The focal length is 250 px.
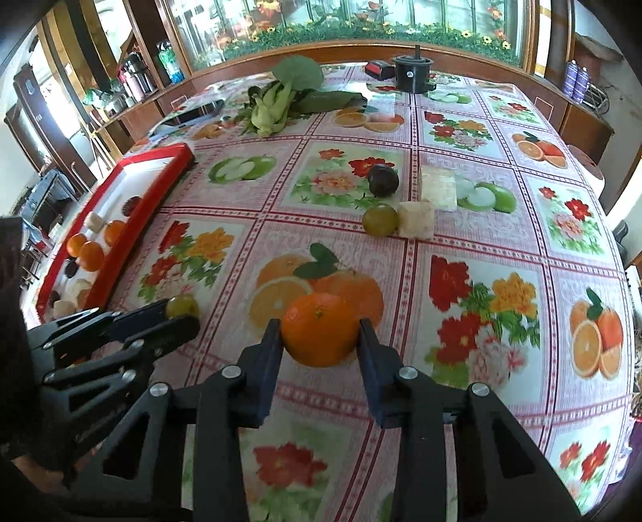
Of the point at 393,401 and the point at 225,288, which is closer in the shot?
the point at 393,401

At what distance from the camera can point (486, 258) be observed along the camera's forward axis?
0.151 meters

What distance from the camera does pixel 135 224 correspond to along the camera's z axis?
20.6 centimetres

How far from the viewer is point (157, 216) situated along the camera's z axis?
238 millimetres

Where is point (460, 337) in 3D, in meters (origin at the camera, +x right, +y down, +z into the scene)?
(0.087, 0.044, 0.129)

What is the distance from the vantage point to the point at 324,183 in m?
0.212

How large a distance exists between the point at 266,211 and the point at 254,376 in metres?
0.158

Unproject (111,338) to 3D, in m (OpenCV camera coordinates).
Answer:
(-0.138, 0.049, 0.116)

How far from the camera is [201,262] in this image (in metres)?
0.189

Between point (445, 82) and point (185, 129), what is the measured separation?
0.506 metres

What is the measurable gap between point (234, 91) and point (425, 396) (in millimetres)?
599

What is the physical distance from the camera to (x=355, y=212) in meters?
0.191

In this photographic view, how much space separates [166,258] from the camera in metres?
0.199

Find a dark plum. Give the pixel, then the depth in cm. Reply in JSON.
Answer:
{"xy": [383, 179], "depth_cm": 18.1}

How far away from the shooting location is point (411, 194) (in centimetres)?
19.3

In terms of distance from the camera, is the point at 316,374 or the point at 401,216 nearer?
the point at 316,374

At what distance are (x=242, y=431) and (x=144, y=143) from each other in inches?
21.79

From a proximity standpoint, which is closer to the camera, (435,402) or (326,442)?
(435,402)

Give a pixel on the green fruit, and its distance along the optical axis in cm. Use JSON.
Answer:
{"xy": [183, 306], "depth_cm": 14.7}
